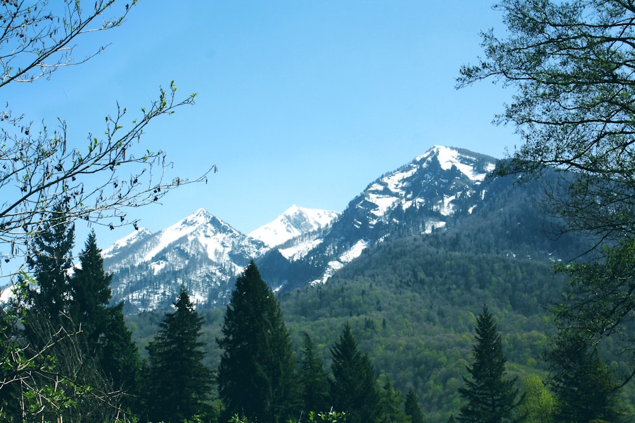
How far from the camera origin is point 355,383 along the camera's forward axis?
31062mm

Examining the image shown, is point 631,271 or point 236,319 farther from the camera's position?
point 236,319

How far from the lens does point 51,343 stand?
6.04m

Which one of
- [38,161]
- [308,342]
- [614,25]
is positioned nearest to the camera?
[38,161]

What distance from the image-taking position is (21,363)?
5.58 m

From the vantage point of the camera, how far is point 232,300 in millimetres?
28609

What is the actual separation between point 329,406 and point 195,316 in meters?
9.87

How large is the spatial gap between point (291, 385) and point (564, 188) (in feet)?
70.5

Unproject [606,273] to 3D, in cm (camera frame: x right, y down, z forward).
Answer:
(445, 95, 767)

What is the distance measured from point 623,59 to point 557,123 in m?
1.26

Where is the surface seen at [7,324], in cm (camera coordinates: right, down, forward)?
(-404, 147, 649)

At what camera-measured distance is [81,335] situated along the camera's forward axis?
21.6m

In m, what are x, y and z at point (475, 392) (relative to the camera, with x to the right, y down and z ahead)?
(9.48, 10.86, 29.83)

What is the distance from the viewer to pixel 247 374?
26.2 m

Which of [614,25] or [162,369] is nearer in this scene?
[614,25]

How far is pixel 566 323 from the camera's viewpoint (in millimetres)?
8945

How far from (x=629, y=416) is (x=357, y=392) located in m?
14.5

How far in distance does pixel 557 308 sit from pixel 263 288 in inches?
825

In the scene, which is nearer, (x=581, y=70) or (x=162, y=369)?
(x=581, y=70)

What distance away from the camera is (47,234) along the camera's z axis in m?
5.40

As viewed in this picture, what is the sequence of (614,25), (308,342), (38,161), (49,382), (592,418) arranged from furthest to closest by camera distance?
1. (308,342)
2. (592,418)
3. (49,382)
4. (614,25)
5. (38,161)

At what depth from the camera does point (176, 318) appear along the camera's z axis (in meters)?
27.3

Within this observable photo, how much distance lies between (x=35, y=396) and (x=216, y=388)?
23.7m
